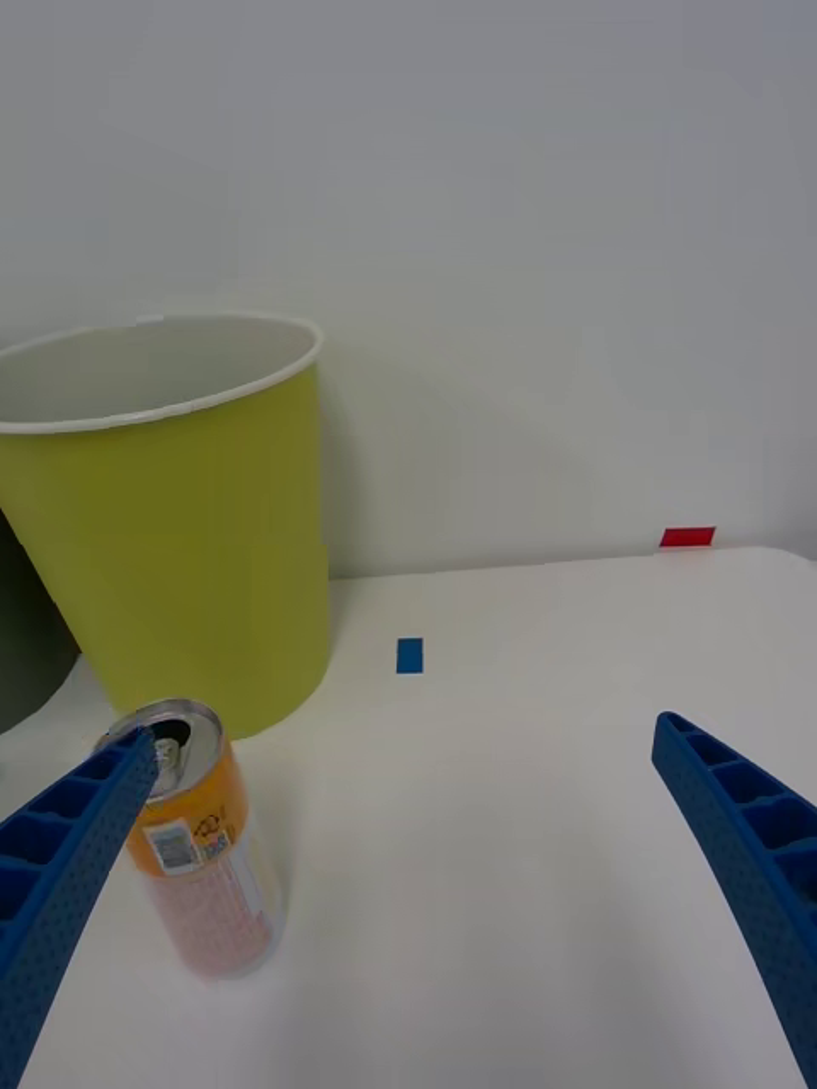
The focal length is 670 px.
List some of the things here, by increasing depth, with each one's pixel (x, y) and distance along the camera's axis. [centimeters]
orange soda can: [194, 843], 25.1 cm
yellow-green bin: [160, 477], 31.6 cm
blue tape piece: [409, 650], 48.9 cm

